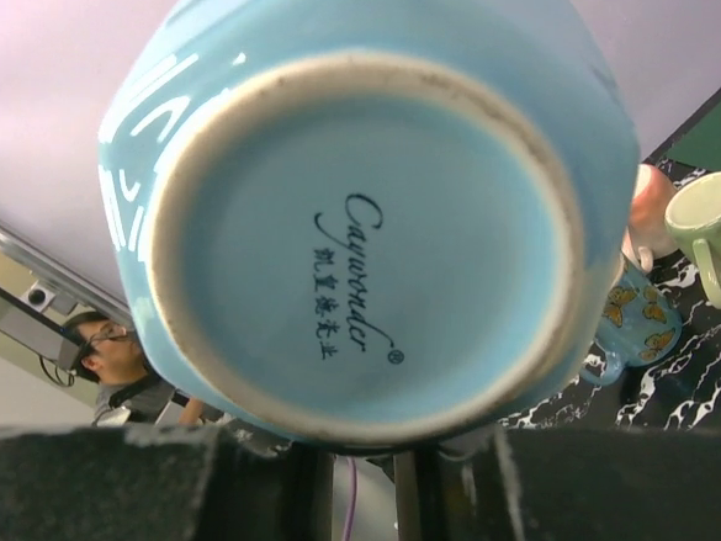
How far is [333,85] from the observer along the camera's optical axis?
6.1 centimetres

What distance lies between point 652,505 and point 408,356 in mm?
47

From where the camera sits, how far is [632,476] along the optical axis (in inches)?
1.23

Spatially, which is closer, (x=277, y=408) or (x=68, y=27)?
(x=277, y=408)

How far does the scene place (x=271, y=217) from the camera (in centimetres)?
6.9

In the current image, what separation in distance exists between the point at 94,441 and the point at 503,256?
5.6 cm

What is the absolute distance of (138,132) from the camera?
6.9cm

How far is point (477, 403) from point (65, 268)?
2.830 feet

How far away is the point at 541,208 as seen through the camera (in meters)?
0.07

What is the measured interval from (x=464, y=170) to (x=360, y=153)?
1.4 cm

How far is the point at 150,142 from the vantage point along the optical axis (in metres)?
0.07

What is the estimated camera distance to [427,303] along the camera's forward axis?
0.07 m

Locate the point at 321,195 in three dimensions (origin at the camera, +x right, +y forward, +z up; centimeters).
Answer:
(-0.5, 6.8, 1.0)

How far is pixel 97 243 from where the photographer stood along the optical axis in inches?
30.31

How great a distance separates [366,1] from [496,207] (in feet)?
0.11

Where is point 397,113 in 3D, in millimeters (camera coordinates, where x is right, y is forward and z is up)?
(5, 63, 20)

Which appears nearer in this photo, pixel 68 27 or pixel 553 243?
pixel 553 243

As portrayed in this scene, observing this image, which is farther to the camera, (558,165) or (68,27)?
(68,27)

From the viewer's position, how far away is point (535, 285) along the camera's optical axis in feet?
0.23

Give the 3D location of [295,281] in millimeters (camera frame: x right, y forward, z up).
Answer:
(-10, 73, -2)

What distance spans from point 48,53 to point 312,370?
78.2 centimetres
